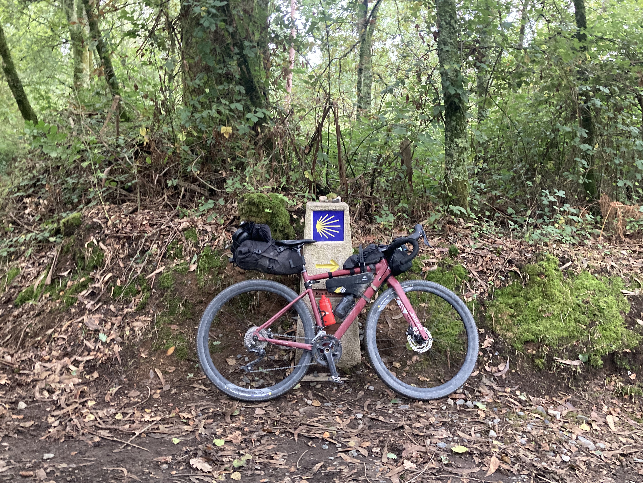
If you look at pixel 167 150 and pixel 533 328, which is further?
pixel 167 150

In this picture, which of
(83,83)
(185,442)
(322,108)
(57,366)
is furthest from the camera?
(83,83)

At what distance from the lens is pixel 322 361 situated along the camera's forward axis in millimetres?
3633

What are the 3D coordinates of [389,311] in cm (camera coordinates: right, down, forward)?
(70, 72, 430)

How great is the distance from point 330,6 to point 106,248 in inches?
152

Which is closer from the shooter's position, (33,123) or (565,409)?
(565,409)

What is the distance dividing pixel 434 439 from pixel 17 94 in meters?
8.52

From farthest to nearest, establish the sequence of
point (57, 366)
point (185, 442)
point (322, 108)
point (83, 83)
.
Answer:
point (83, 83), point (322, 108), point (57, 366), point (185, 442)

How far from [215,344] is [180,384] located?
47 cm

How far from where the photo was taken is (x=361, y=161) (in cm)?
530

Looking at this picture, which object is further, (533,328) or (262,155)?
(262,155)

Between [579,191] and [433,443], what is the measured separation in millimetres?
4443

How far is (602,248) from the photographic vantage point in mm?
4789

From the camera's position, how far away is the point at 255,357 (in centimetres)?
412

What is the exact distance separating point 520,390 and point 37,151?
7166 millimetres

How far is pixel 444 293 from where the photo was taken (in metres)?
3.68

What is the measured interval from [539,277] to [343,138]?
2.82 m

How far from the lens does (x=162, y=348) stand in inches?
159

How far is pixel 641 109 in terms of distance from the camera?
5672 millimetres

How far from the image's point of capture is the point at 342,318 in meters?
3.87

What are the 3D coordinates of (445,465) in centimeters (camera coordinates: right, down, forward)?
(82, 147, 276)

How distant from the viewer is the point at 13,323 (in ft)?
14.4

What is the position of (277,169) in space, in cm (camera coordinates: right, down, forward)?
(-54, -88, 515)
